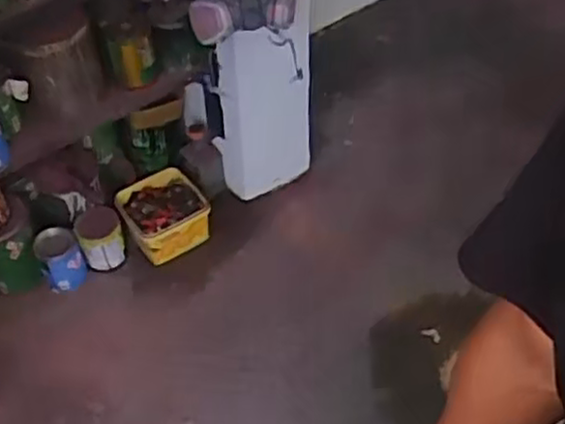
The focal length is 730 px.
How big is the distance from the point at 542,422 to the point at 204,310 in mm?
1211

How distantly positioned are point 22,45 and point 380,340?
3.208ft

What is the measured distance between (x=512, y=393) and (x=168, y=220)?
1261 millimetres

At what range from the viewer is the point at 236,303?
171.0 cm

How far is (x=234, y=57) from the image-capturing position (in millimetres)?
1454

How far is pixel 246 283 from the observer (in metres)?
1.76

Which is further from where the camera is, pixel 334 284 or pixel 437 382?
pixel 334 284

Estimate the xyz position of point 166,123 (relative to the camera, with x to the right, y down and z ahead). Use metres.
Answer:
(-0.287, -0.218, 1.791)

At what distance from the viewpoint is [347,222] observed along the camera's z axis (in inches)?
75.68

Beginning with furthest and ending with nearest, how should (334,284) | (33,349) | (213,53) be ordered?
(334,284) > (33,349) > (213,53)

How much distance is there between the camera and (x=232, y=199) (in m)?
1.87

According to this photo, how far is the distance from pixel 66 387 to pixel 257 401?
408mm

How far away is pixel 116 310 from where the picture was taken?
1668 mm

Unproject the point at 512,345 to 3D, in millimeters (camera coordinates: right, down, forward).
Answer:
(151, 88, 497)

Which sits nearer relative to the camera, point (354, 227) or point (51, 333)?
point (51, 333)

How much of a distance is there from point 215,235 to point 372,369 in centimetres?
50.7

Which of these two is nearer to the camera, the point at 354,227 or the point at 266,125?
the point at 266,125

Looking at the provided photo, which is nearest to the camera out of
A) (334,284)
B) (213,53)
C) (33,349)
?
(213,53)

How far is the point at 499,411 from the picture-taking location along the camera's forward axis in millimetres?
529

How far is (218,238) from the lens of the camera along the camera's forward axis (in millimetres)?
1817

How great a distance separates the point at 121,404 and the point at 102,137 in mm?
616

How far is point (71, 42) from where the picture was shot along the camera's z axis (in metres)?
1.42

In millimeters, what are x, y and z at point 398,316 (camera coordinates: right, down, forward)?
(259, 236, 1679)
